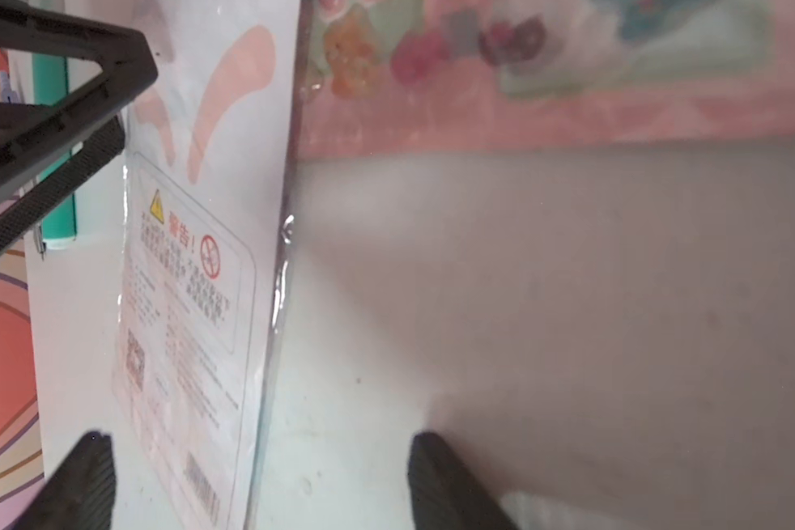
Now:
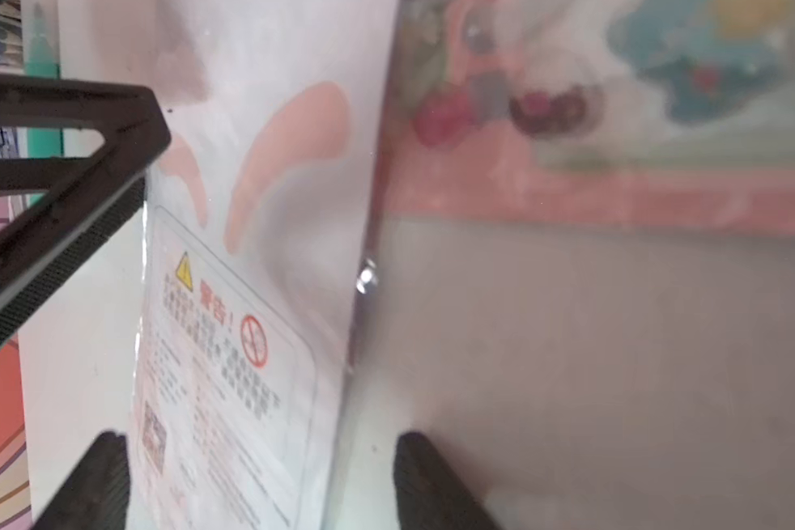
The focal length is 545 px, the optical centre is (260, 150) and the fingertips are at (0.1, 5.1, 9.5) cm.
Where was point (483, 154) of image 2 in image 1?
[454, 88]
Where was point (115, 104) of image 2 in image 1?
[112, 41]
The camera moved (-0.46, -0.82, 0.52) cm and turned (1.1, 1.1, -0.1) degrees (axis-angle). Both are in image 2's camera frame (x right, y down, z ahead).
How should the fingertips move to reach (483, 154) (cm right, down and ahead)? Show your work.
Match in image 1: (454, 88)
Lens distortion: small, but non-square pixels can throw off triangulation
Depth: about 8.6 cm
Right of the camera = (x - centre x) * depth / focal length = (483 - 260) * 8.6 / 545 = 3.5 cm
Down from the camera = (y - centre y) * depth / focal length = (154 - 150) * 8.6 / 545 = 0.1 cm
From the fingertips = (right, down, depth) - fingertips = (3.5, 0.1, 8.6) - (0.1, 5.1, 9.5) = (3.4, -5.0, -0.9) cm
Between the fingers? no
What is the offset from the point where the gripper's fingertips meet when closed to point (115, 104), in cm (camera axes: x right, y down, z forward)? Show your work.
Match in image 1: (112, 41)
Lens distortion: small, but non-square pixels can throw off triangulation
Depth: about 13.1 cm
Right of the camera = (x - centre x) * depth / focal length = (115 - 260) * 13.1 / 545 = -3.5 cm
Down from the camera = (y - centre y) * depth / focal length = (104 - 150) * 13.1 / 545 = -1.1 cm
From the fingertips = (right, down, depth) - fingertips = (-3.5, -1.1, 13.1) - (0.1, 5.1, 9.5) = (-3.6, -6.2, 3.6) cm
Between the fingers? no
